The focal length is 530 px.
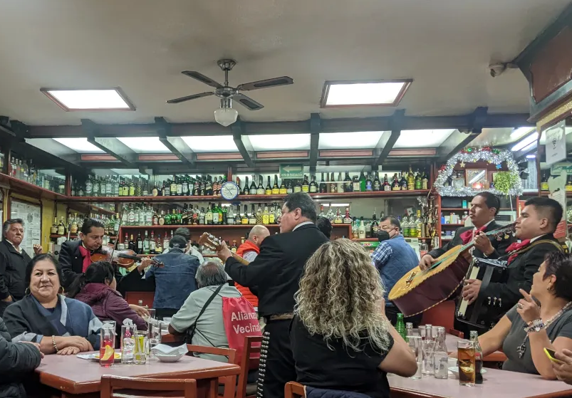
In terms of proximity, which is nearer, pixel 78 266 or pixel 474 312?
pixel 474 312

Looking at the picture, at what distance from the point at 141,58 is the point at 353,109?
104 inches

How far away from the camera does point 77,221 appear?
8.87 metres

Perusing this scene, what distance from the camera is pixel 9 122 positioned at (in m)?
6.79

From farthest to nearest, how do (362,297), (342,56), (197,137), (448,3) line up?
(197,137) → (342,56) → (448,3) → (362,297)

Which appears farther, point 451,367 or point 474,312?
point 474,312

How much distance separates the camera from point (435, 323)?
5.11m

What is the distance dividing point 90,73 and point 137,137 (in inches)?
75.2

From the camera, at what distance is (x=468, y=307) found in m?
3.04

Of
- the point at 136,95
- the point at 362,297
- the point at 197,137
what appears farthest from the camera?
the point at 197,137

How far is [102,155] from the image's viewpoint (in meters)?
8.98

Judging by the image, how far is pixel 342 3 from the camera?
3.84m

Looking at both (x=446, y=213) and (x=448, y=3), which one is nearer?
(x=448, y=3)

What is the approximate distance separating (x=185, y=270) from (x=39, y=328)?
292cm

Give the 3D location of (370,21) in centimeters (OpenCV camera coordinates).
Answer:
(66, -139, 412)

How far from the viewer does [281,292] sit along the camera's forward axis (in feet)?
10.4

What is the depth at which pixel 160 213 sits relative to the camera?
8785 mm

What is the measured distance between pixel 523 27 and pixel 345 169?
5.12m

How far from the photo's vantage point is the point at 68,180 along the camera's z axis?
29.1 feet

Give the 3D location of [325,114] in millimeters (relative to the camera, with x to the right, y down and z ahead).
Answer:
(499, -1051, 6614)

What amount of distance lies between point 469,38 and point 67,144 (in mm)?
6356

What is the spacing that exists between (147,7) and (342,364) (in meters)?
3.09

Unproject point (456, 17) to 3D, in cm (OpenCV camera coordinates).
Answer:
(131, -140, 407)
